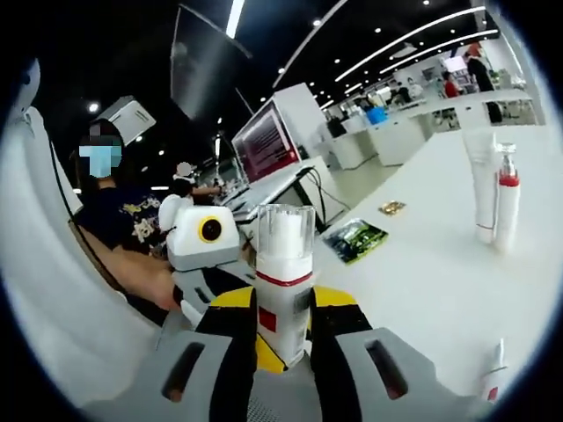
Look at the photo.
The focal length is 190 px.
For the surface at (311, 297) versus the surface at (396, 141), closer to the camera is the surface at (311, 297).
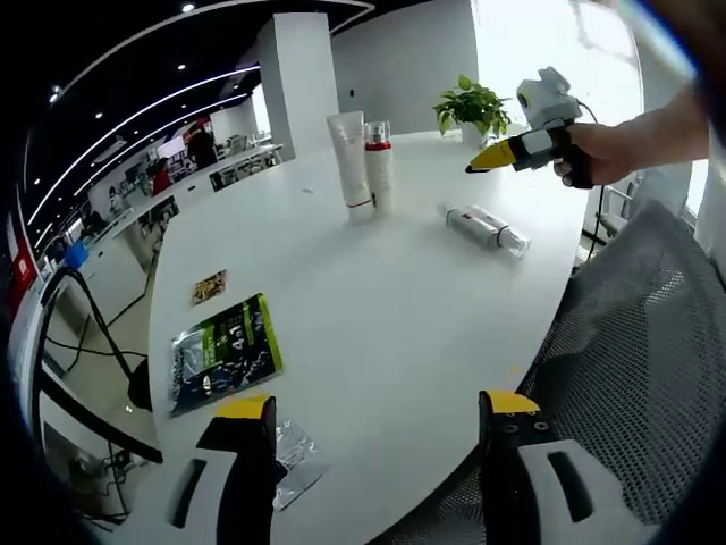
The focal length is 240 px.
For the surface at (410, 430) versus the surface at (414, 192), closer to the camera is the surface at (410, 430).
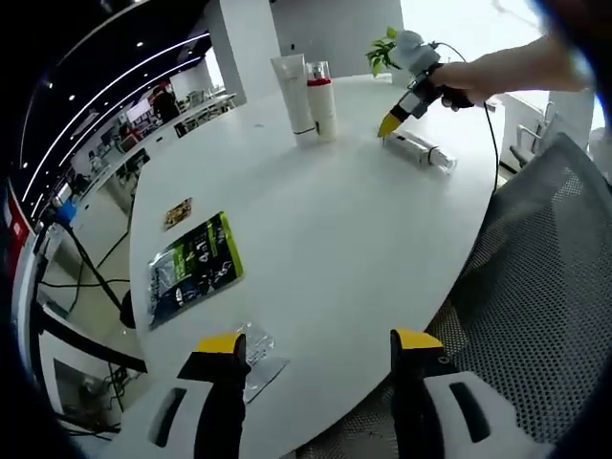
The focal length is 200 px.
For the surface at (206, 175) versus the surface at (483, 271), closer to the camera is the surface at (483, 271).
